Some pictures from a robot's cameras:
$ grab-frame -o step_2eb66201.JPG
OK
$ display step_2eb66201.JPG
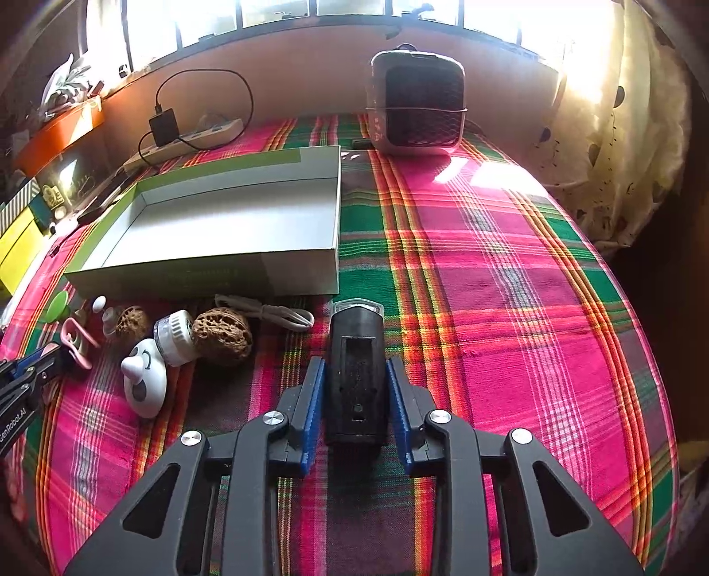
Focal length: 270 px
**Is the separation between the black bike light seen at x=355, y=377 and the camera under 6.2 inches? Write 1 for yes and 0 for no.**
1

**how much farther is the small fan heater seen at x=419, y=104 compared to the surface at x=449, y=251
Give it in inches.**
About 2.1 inches.

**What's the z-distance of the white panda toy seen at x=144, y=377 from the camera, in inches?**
About 4.0 inches.

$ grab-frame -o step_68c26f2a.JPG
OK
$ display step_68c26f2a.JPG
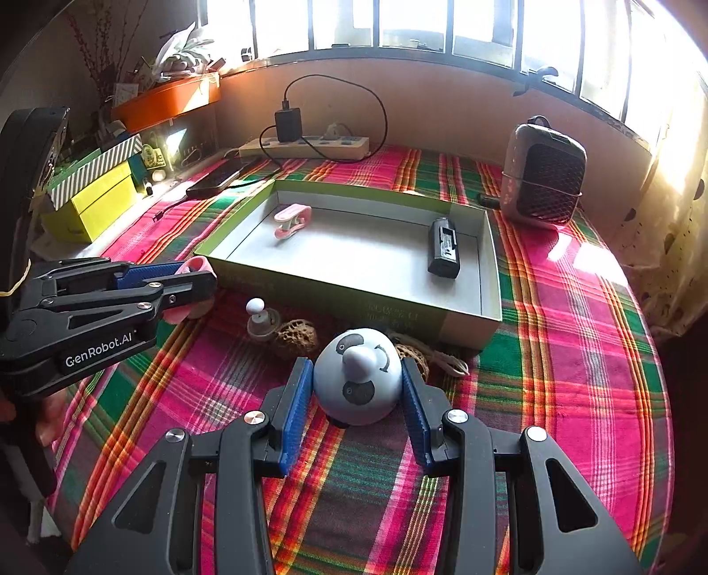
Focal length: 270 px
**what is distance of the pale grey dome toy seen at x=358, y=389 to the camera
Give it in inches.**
About 4.1 inches.

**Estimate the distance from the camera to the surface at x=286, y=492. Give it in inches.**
About 4.7 inches.

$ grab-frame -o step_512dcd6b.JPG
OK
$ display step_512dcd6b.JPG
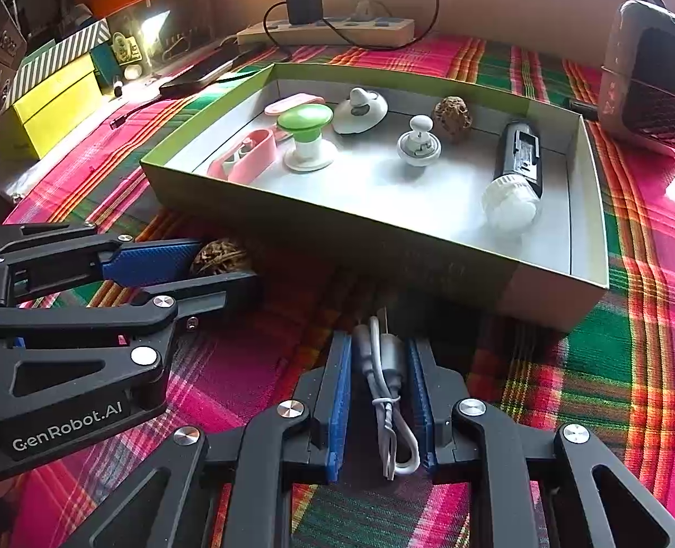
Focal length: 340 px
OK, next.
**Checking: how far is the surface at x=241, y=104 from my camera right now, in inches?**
About 9.1 inches.

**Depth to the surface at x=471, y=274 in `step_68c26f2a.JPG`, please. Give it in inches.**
About 9.1 inches.

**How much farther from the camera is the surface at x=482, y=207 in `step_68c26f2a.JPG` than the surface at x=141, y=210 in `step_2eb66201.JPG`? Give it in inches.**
3.5 inches.

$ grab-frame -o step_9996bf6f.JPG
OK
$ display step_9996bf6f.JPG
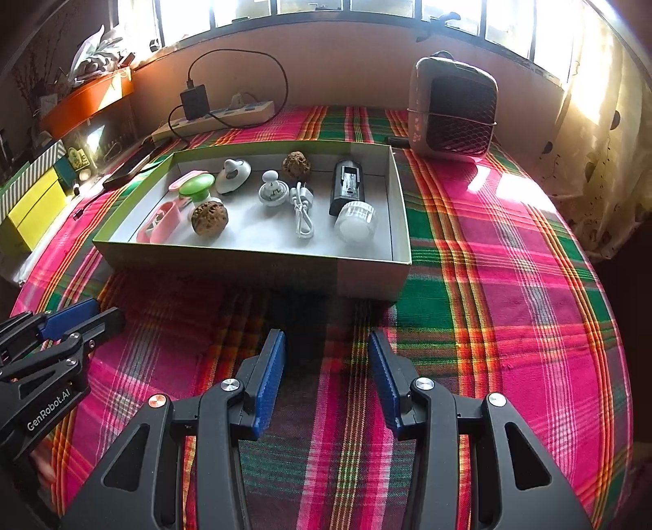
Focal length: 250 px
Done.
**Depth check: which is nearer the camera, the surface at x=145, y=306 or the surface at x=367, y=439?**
The surface at x=367, y=439.

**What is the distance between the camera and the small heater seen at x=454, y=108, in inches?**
About 8.1 inches.

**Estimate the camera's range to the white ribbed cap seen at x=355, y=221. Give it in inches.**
About 6.1 inches.

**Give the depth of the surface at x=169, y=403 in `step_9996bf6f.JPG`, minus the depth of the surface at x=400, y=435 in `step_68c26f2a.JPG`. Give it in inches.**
-3.1 inches.

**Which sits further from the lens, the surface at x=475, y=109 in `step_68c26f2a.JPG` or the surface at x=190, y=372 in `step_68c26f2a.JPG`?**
The surface at x=475, y=109 in `step_68c26f2a.JPG`.

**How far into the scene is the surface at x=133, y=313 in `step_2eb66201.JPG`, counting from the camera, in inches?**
About 4.8 inches.

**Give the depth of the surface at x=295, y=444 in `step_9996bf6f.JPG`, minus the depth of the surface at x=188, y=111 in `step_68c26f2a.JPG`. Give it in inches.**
-11.4 inches.

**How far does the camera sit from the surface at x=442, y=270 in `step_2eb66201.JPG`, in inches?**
About 6.7 inches.

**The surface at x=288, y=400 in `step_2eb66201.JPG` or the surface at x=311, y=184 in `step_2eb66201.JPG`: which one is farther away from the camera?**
The surface at x=311, y=184 in `step_2eb66201.JPG`.

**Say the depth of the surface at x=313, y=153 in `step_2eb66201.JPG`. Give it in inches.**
About 8.8 inches.

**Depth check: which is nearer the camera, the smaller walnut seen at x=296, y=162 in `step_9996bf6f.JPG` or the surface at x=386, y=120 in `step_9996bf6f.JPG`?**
The smaller walnut seen at x=296, y=162 in `step_9996bf6f.JPG`.

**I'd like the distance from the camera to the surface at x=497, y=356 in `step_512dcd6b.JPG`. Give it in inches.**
About 4.8 inches.

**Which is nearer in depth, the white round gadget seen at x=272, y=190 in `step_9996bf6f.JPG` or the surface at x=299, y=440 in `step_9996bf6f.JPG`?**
The surface at x=299, y=440 in `step_9996bf6f.JPG`.

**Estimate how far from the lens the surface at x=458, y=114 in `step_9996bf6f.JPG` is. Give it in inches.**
About 8.3 inches.

